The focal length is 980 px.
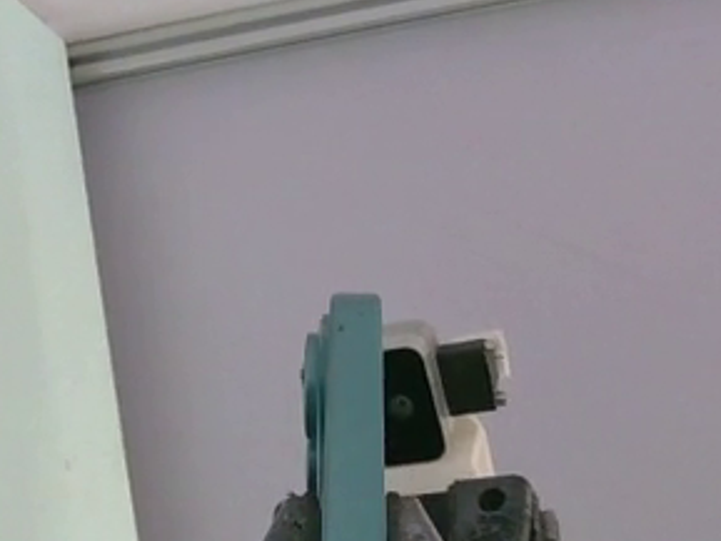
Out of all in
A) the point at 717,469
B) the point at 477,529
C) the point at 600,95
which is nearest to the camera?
the point at 477,529

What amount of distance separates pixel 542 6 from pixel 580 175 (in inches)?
5.33

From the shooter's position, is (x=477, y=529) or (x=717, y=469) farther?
(x=717, y=469)

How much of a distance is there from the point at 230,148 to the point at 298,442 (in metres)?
0.242

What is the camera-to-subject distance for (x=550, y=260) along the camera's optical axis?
2.498 feet

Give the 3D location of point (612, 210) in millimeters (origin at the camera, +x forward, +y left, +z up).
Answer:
(760, -192, 45)

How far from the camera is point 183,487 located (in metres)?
0.763

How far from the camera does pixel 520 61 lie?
0.785 m

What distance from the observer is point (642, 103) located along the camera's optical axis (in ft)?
2.520

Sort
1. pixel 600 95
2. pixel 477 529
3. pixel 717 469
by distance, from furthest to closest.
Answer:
pixel 600 95 → pixel 717 469 → pixel 477 529

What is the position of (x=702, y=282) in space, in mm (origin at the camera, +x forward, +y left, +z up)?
(744, -259, -9)

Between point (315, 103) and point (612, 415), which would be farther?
point (315, 103)

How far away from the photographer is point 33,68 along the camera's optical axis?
694 millimetres

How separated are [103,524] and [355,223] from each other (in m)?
0.301

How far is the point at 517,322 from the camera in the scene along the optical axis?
2.479 feet

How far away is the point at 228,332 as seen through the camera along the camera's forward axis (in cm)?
78.1

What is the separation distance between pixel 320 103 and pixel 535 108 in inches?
6.65

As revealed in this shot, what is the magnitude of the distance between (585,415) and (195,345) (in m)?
0.311

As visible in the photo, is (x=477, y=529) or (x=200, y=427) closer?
(x=477, y=529)

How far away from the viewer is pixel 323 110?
2.625 feet

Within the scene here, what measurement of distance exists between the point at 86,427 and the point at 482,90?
1.297ft

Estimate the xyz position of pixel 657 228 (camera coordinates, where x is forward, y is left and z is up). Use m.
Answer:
(0.754, -0.226, 0.032)

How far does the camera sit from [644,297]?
29.44 inches
